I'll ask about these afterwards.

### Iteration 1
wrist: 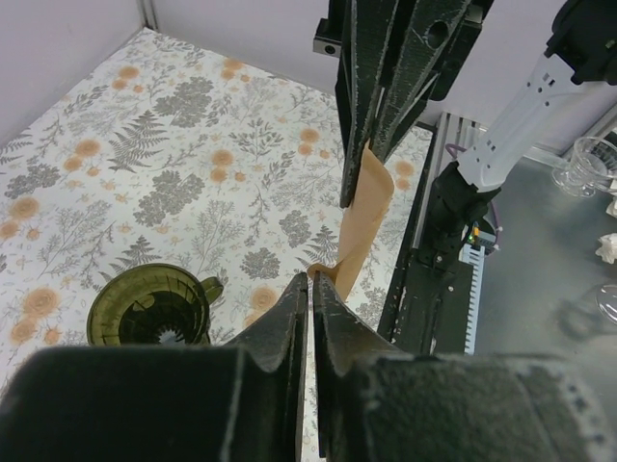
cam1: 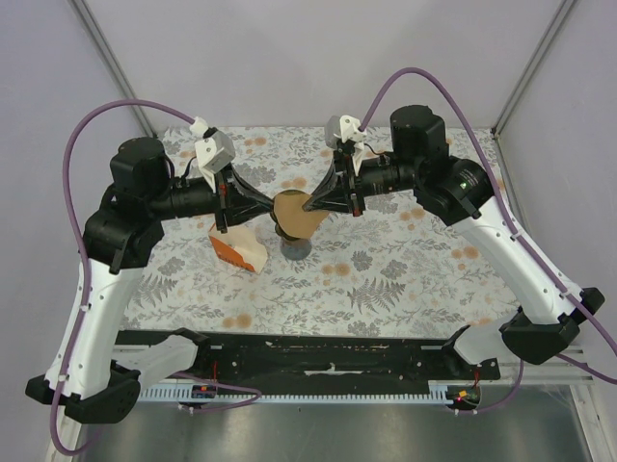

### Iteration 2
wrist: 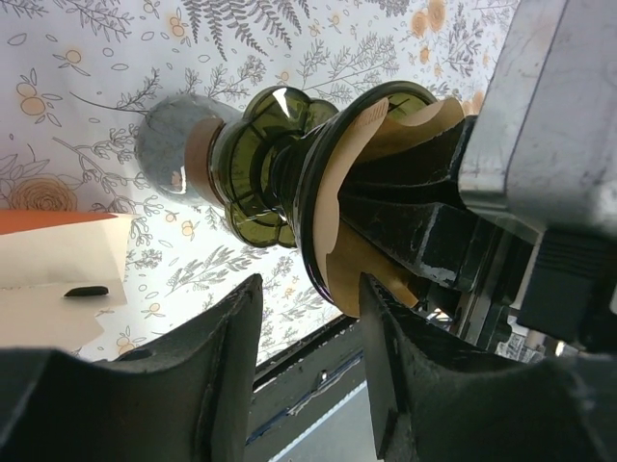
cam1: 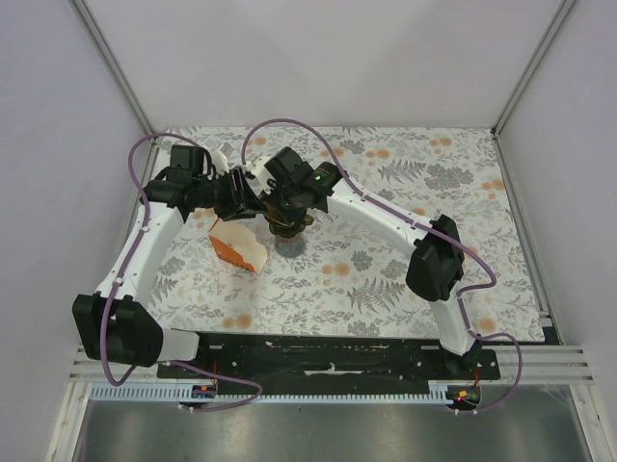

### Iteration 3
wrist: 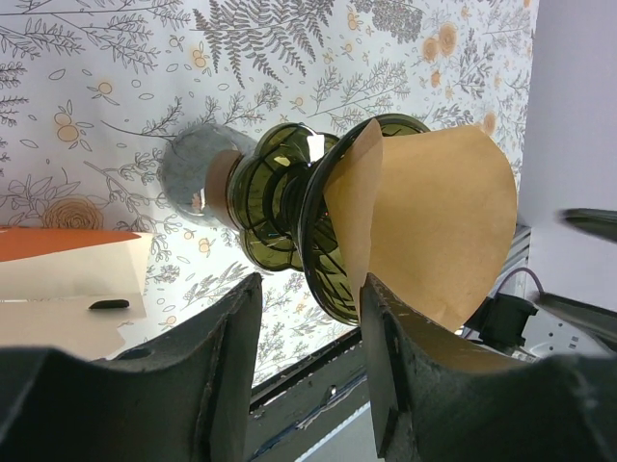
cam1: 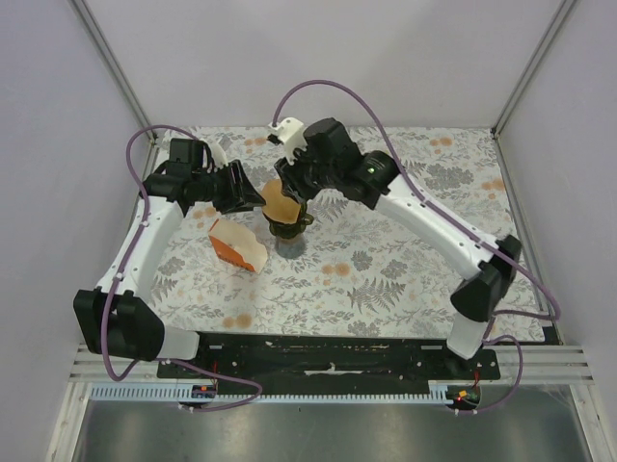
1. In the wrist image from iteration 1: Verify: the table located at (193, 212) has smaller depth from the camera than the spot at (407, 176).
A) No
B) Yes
B) Yes
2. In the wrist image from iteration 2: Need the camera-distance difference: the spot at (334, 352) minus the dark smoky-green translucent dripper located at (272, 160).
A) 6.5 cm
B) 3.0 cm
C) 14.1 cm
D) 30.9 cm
D) 30.9 cm
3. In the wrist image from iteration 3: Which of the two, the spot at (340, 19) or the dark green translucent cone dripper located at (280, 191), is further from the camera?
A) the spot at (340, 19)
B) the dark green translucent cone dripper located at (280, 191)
A) the spot at (340, 19)
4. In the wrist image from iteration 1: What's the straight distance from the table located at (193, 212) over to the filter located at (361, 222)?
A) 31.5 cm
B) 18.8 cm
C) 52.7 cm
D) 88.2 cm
C) 52.7 cm
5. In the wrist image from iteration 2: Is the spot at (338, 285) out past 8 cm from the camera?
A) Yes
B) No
A) Yes
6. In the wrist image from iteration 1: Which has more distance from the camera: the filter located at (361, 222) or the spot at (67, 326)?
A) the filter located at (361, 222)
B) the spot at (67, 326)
B) the spot at (67, 326)
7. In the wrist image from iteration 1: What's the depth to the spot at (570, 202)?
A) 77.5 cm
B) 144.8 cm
A) 77.5 cm
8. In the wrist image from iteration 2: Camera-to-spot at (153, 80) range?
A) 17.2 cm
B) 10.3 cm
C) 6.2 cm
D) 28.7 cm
D) 28.7 cm
